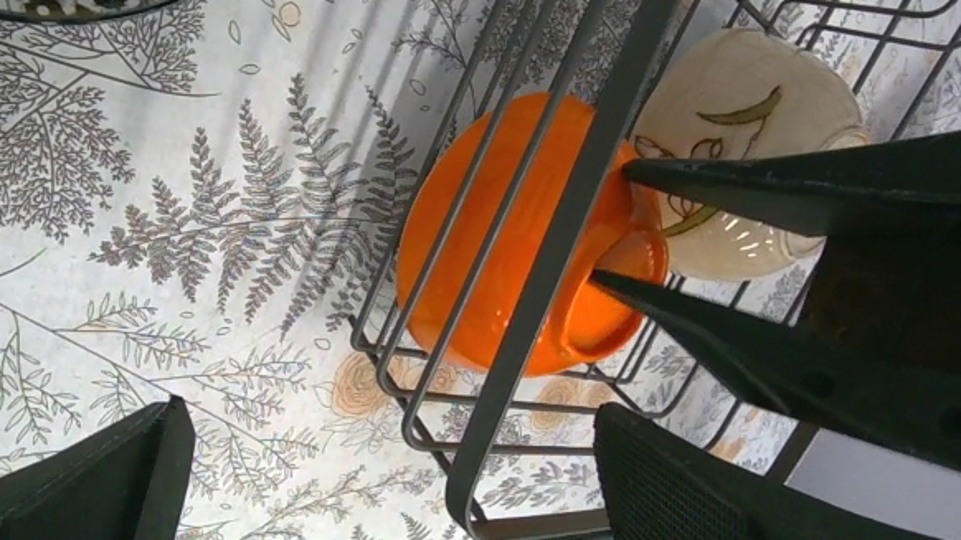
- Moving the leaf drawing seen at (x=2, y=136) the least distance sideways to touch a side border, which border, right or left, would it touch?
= left
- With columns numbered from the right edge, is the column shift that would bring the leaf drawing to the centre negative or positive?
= negative
